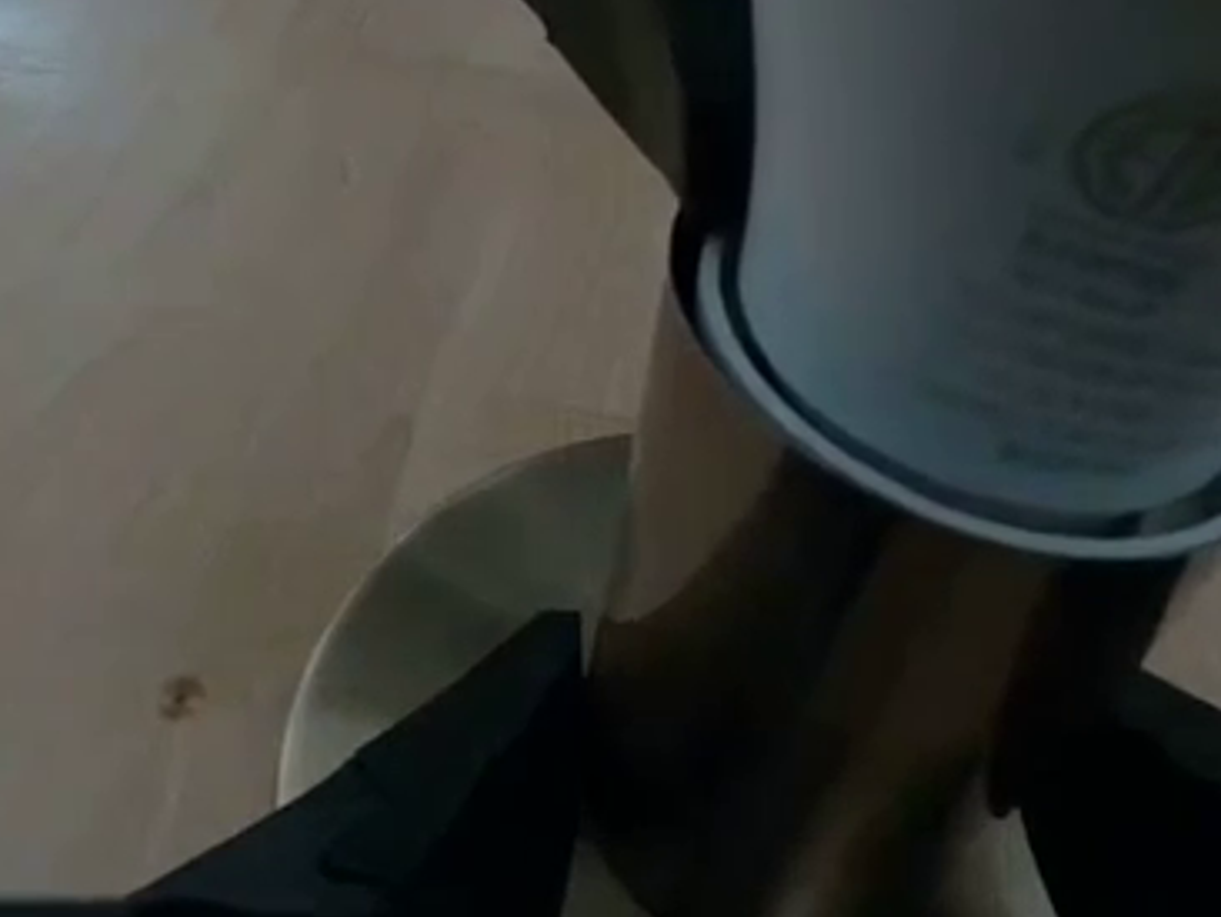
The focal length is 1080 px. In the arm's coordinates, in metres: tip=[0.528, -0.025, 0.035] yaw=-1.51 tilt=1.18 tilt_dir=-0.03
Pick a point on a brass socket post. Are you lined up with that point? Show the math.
Brass socket post: pixel (825, 708)
Going straight down, the gripper lands at: (717, 844)
Error right in the picture ≈ -0.006 m, after correcting for the viewing angle (in raw pixels, the point is right of the landing spot)
Error up in the picture ≈ -0.021 m, after correcting for the viewing angle (in raw pixels, the point is above the landing spot)
Picture right, in the arm's axes = (cos(yaw), sin(yaw)) = (cos(-1.51), sin(-1.51)) = (0.061, -0.998)
Picture up, in the arm's axes = (-sin(yaw), cos(yaw)) = (0.998, 0.061)
Move = error right × picture right + error up × picture up = -0.006 × (0.061, -0.998) + (-0.021) × (0.998, 0.061) = (-0.021, 0.005) m
New position = tip + move = (0.528, -0.025) + (-0.021, 0.005) = (0.507, -0.020) m
Length of the move = √((-0.021)² + 0.005²) = 0.022 m
Lined up (within 0.02 m)? 0.022 ≥ 0.02, so no
